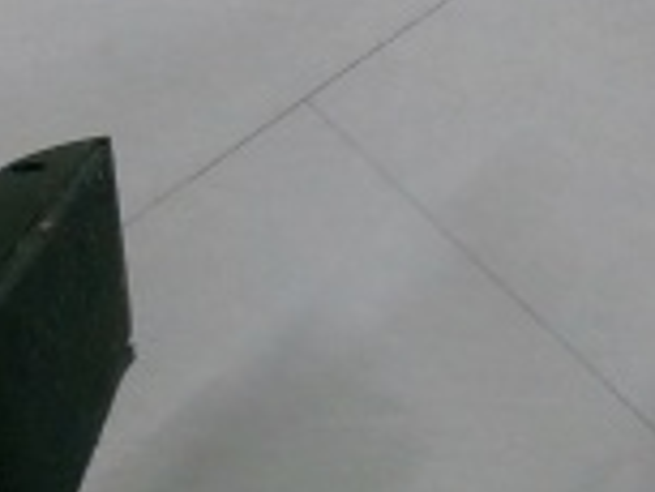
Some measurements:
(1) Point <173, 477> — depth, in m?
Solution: Point <173, 477> sits about 0.127 m away.
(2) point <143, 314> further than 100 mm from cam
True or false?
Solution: True
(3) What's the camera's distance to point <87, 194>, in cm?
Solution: 10.1 cm or so.
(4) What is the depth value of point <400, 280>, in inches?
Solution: Close to 5.6 in.
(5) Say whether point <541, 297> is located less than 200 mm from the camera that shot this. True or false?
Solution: True
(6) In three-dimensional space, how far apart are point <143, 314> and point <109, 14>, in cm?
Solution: Roughly 5.8 cm.
